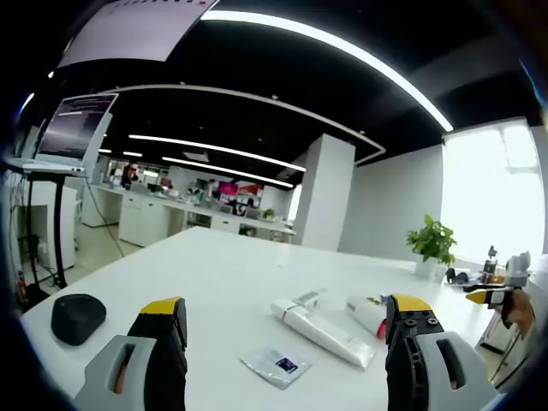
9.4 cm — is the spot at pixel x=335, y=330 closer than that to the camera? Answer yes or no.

no

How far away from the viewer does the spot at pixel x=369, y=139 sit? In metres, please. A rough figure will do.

The estimated depth of the spot at pixel x=369, y=139 from the camera is 2.81 m.

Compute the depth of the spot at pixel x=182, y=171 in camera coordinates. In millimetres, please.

In camera coordinates, the spot at pixel x=182, y=171 has a depth of 4934 mm.

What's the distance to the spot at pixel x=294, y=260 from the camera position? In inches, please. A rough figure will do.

In this image, the depth of the spot at pixel x=294, y=260 is roughly 30 in.

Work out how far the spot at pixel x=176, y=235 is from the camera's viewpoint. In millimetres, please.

The distance between the lens and the spot at pixel x=176, y=235 is 660 mm.

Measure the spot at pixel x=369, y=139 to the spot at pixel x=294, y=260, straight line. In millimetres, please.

Taking depth into account, the spot at pixel x=369, y=139 and the spot at pixel x=294, y=260 are 3001 mm apart.

